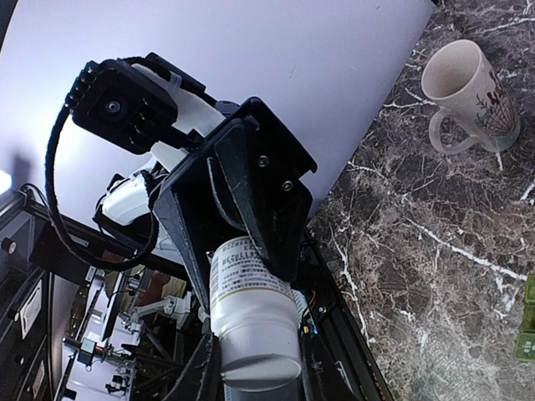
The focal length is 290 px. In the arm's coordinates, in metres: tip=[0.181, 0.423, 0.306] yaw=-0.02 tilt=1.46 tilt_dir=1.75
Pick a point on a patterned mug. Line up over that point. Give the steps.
Patterned mug: at (495, 117)
Going straight down, the gripper lands at: (260, 346)
Gap right in the image ~ 0.155 m
Gap up in the image ~ 0.215 m
Image right, in the arm's axes = (cos(yaw), sin(yaw)) = (cos(-0.02), sin(-0.02)) = (1.000, -0.020)
Image up, in the arm's axes = (-sin(yaw), cos(yaw)) = (0.020, 1.000)
Move = gap right * image right + gap up * image up = 0.155 * (1.000, -0.020) + 0.215 * (0.020, 1.000) = (0.159, 0.212) m
Goal = tip + move = (0.181, 0.423) + (0.159, 0.212) = (0.340, 0.635) m
Length of the move = sqrt(0.159**2 + 0.212**2) = 0.265 m
Already lined up (within 0.02 m)? 0.265 >= 0.02, so no
